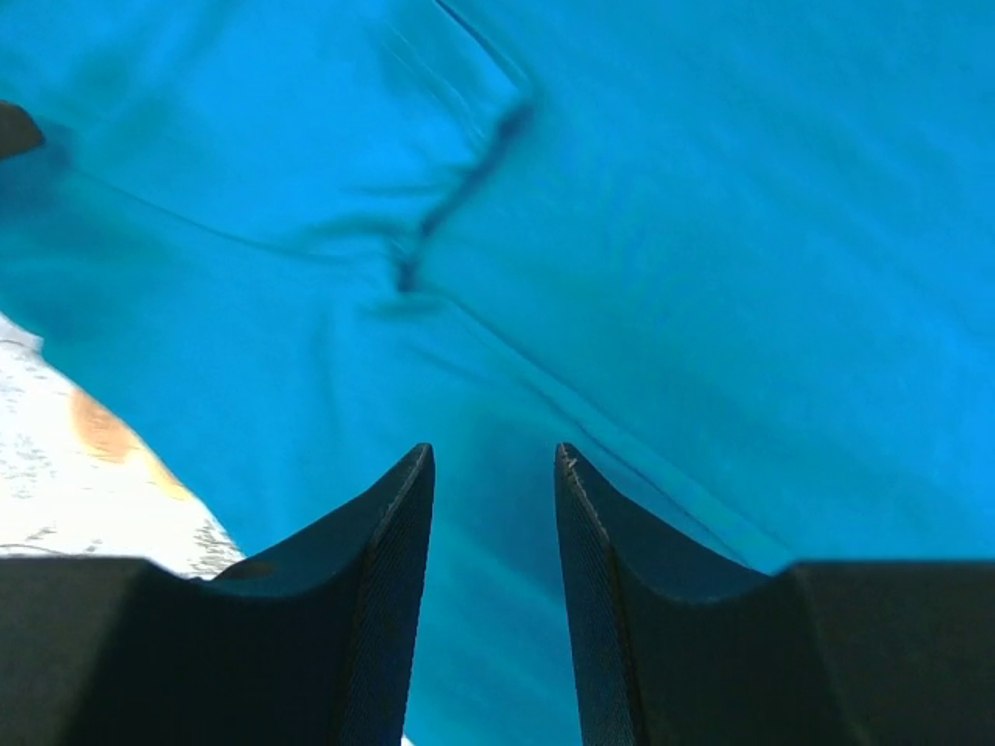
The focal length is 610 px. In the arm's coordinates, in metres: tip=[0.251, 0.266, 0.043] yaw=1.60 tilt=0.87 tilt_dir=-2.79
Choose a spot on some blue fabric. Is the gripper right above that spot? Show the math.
Blue fabric: at (675, 240)
Spot straight below the gripper: (526, 441)
Error right in the picture ~ 0.040 m
Error up in the picture ~ 0.055 m
Picture right, in the arm's axes = (cos(yaw), sin(yaw)) = (cos(1.60), sin(1.60)) = (-0.029, 1.000)
Picture up, in the arm's axes = (-sin(yaw), cos(yaw)) = (-1.000, -0.029)
Move = error right * picture right + error up * picture up = 0.040 * (-0.029, 1.000) + 0.055 * (-1.000, -0.029) = (-0.056, 0.038) m
New position = tip + move = (0.251, 0.266) + (-0.056, 0.038) = (0.195, 0.304) m
Length of the move = sqrt((-0.056)**2 + 0.038**2) = 0.068 m
Lined up (within 0.02 m)? 0.068 >= 0.02, so no
